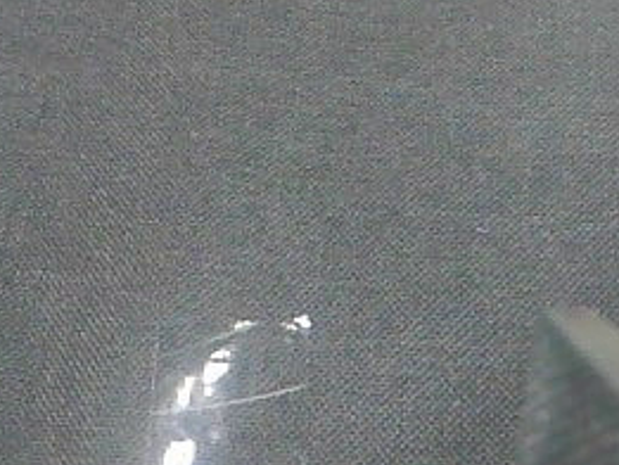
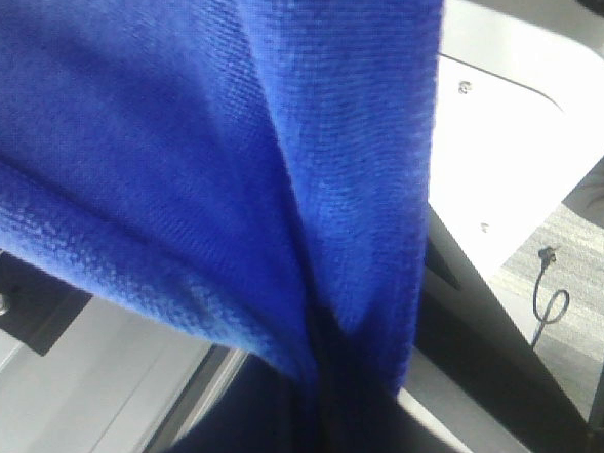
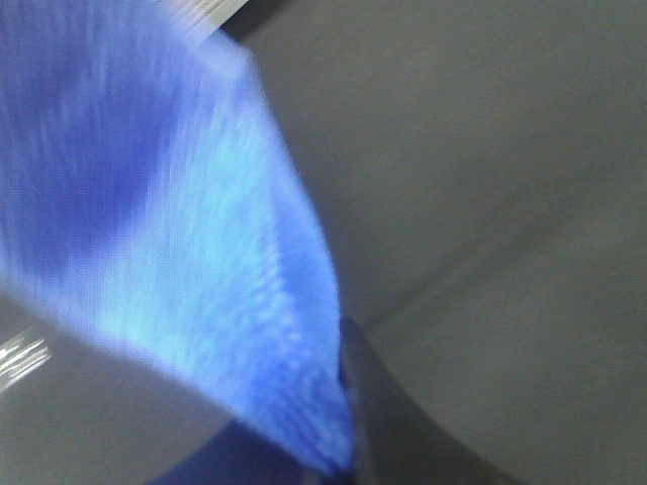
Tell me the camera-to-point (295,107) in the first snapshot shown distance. 40 centimetres.
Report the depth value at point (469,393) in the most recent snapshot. 44 centimetres.
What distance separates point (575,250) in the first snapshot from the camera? 38 centimetres.
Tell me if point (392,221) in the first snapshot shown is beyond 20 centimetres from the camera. Yes.
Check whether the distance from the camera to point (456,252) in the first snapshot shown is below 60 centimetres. Yes.
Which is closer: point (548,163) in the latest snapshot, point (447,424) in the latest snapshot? Point (447,424) in the latest snapshot.
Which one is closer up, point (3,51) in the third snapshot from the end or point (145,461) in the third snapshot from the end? Point (145,461) in the third snapshot from the end.
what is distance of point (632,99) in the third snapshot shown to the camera 53 centimetres.
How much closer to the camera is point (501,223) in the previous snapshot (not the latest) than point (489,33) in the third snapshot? 11 centimetres.
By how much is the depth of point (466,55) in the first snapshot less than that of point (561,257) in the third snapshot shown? 6 centimetres.
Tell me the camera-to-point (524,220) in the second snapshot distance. 44 centimetres.
